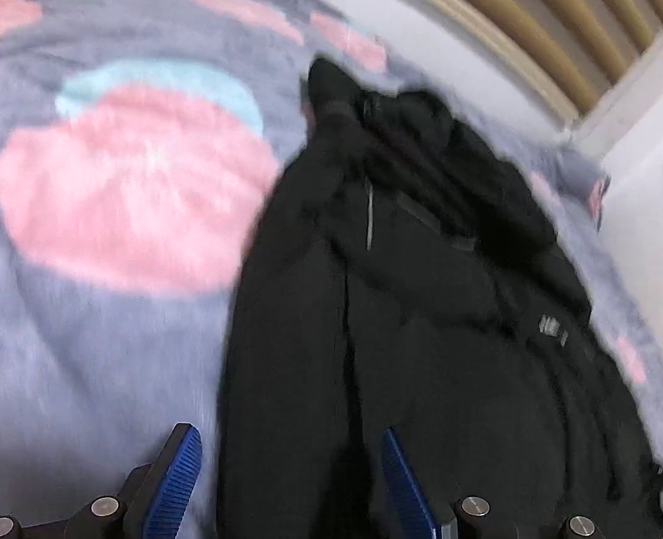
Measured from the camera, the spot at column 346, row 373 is 6in away.
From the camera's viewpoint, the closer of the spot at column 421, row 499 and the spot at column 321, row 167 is the spot at column 421, row 499.
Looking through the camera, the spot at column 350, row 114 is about 14in away.
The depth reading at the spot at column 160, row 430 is 5in.
